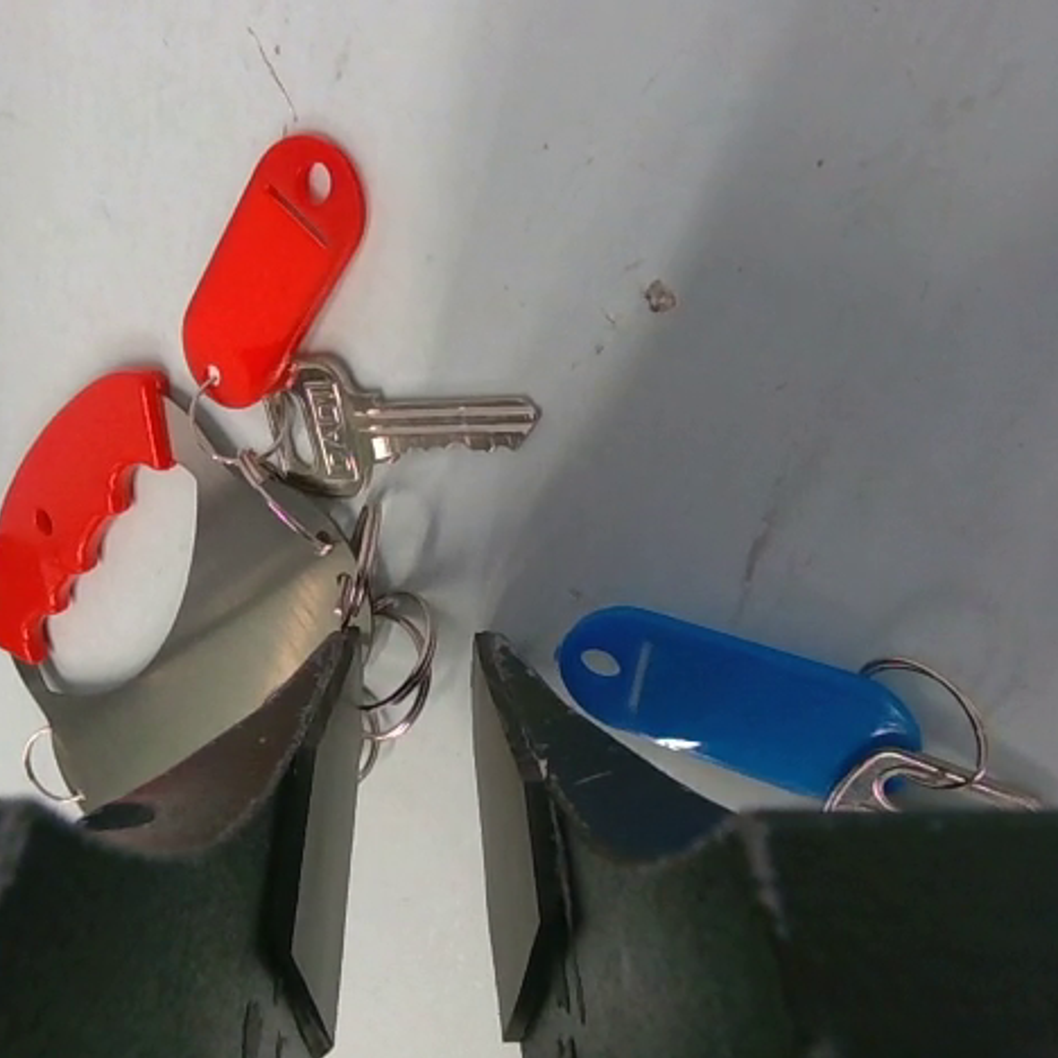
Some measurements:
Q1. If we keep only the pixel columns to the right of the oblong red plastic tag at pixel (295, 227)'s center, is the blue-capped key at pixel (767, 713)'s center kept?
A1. Yes.

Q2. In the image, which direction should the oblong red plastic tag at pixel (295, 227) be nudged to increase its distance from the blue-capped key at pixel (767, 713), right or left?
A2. Left.

